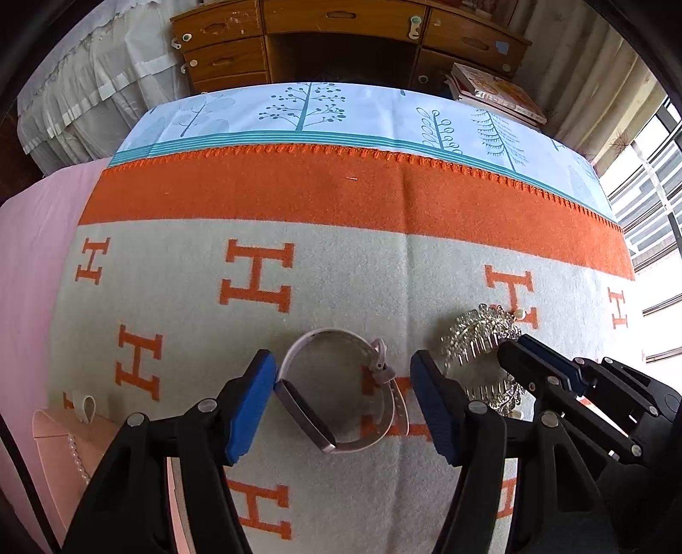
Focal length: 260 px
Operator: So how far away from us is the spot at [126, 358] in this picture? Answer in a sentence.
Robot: Relative to the camera, the spot at [126, 358] sits at a depth of 134 millimeters.
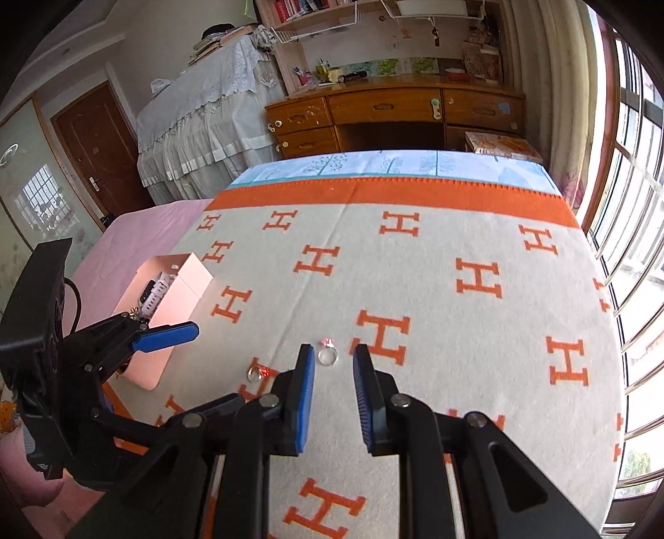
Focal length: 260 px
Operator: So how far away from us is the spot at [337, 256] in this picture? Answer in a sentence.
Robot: Relative to the camera, the spot at [337, 256] sits at a depth of 278 millimeters.
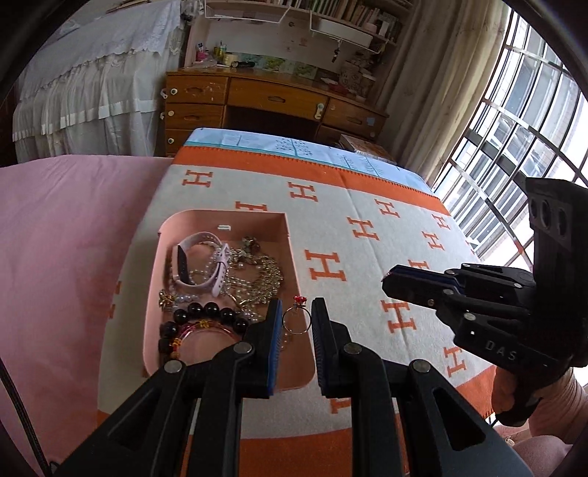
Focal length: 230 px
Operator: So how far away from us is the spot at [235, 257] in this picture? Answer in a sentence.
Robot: Relative to the camera, the spot at [235, 257] sits at a depth of 235 millimeters.
